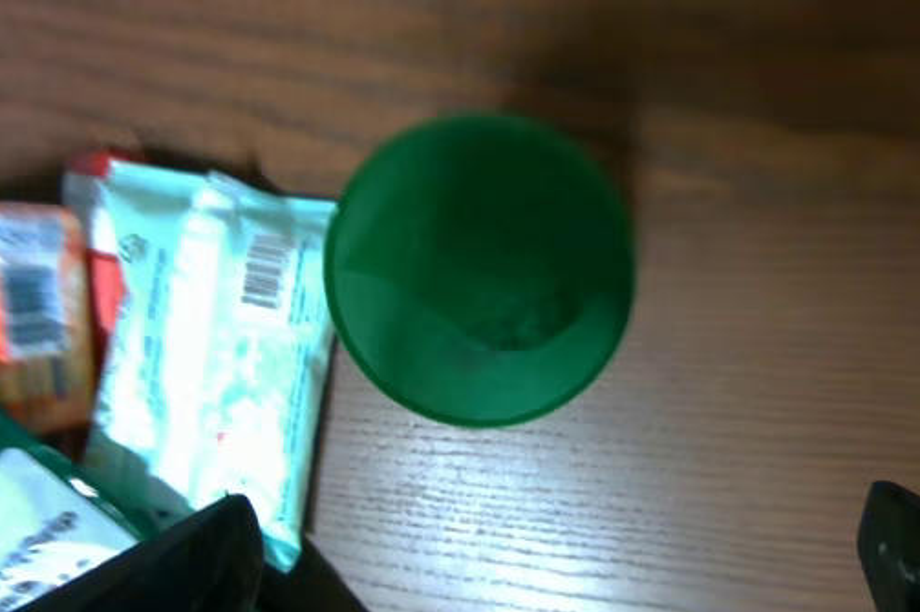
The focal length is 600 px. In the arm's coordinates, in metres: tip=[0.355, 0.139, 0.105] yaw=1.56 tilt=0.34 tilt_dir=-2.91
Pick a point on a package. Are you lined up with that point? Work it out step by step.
Package: at (32, 371)
Spot straight below the gripper: (578, 392)
Error right in the image ≈ -0.175 m
Error up in the image ≈ 0.010 m
Image right, in the arm's axes = (cos(yaw), sin(yaw)) = (cos(1.56), sin(1.56)) = (0.011, 1.000)
Image up, in the arm's axes = (-sin(yaw), cos(yaw)) = (-1.000, 0.011)
Move = error right × image right + error up × image up = -0.175 × (0.011, 1.000) + 0.010 × (-1.000, 0.011) = (-0.012, -0.175) m
New position = tip + move = (0.355, 0.139) + (-0.012, -0.175) = (0.343, -0.036) m
Length of the move = √((-0.012)² + (-0.175)²) = 0.175 m
Lined up (within 0.02 m)? 0.175 ≥ 0.02, so no
